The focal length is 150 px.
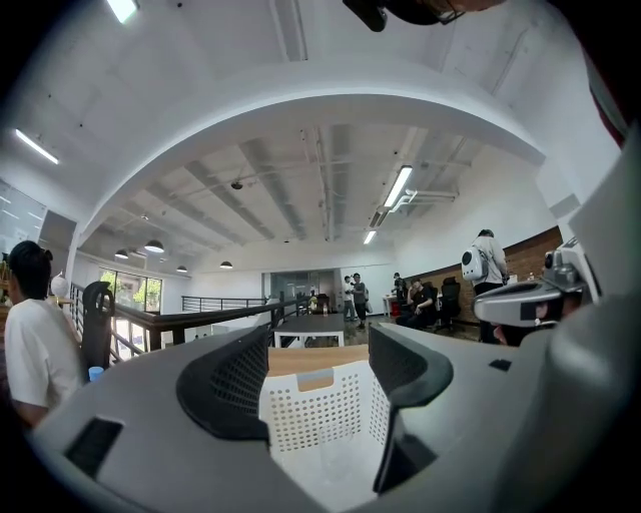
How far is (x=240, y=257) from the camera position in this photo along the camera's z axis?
5.963m

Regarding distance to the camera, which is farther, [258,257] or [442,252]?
[258,257]

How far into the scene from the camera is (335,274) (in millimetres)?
5902

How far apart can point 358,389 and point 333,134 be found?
290.5 cm

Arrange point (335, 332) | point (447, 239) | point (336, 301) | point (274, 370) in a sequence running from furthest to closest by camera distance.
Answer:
1. point (336, 301)
2. point (447, 239)
3. point (335, 332)
4. point (274, 370)

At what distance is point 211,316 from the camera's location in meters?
0.851

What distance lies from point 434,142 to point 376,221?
2.251 metres

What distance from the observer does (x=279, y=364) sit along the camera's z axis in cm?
74.0

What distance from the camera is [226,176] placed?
2.947 m

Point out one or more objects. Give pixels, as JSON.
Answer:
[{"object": "blue cup", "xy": [96, 373]}, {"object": "basket", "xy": [321, 422]}]

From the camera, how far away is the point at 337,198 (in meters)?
3.897

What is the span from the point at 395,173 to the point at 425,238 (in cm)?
241.0

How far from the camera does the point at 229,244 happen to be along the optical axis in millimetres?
6098

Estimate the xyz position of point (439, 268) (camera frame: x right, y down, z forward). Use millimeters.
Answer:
(3338, 444, 3491)

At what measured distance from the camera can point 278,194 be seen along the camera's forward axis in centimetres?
373.6

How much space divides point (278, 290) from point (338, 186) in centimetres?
441.3

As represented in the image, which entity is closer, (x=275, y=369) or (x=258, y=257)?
(x=275, y=369)

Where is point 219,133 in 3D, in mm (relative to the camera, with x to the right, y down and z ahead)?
(-657, -792, 743)
